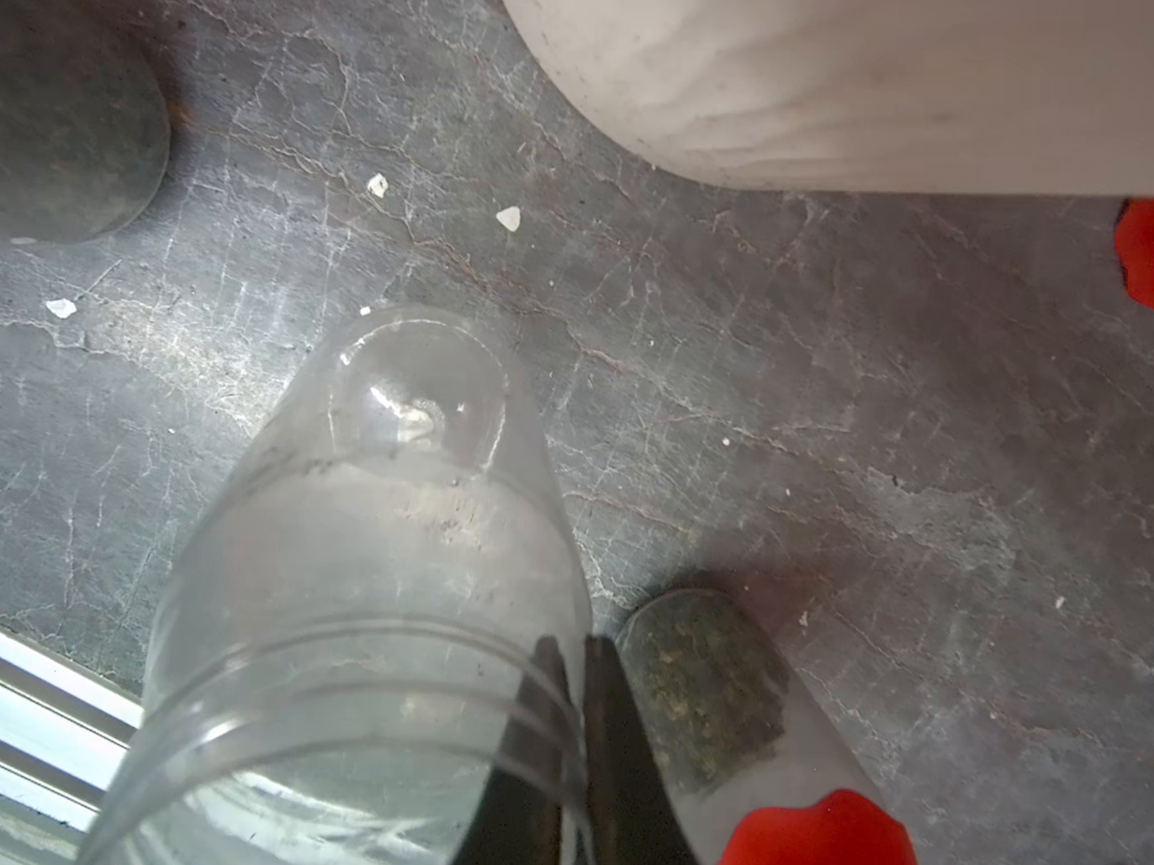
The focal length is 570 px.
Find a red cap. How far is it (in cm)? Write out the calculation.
Location: (840, 833)
Edge pixels: (735, 830), (904, 830)
Apparent size = 904 - 735 = 169 px
Real size ≈ 4.6 cm
Depth = focal length × real size / apparent size = 570 × 4.6 / 169 = 15.5 cm
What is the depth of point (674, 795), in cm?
17.2
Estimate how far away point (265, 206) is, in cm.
20.0
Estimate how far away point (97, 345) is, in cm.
20.1
